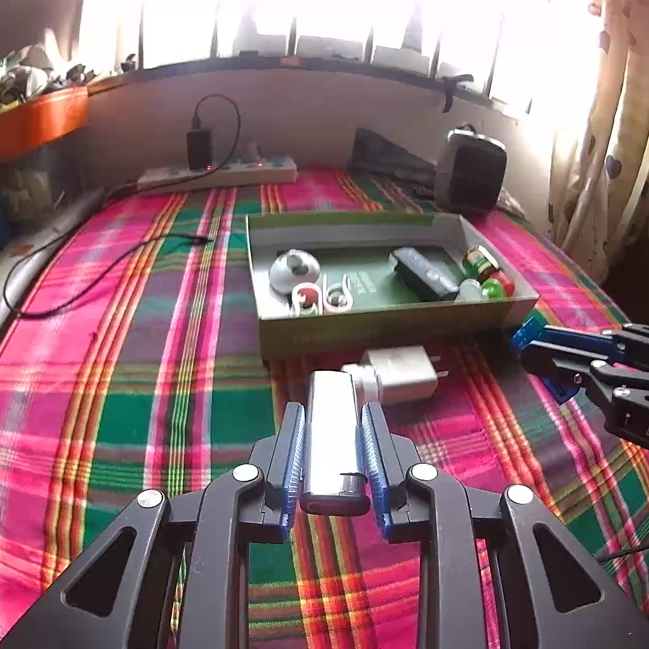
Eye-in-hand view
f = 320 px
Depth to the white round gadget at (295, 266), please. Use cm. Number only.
24.9
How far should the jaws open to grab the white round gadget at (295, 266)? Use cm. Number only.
4.2
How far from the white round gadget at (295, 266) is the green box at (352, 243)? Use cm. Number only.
9.8
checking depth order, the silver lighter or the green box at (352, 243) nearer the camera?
silver lighter
